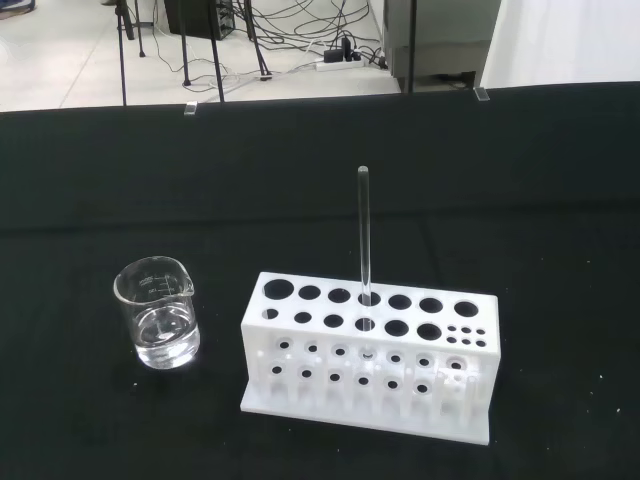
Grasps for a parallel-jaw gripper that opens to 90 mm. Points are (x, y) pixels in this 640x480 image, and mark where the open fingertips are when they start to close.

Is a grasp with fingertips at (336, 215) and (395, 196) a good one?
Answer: Yes

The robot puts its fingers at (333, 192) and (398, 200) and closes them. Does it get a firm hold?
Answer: Yes

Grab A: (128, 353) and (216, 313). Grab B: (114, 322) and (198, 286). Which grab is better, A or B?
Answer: B

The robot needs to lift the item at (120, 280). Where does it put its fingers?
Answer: [[109, 313], [200, 285]]

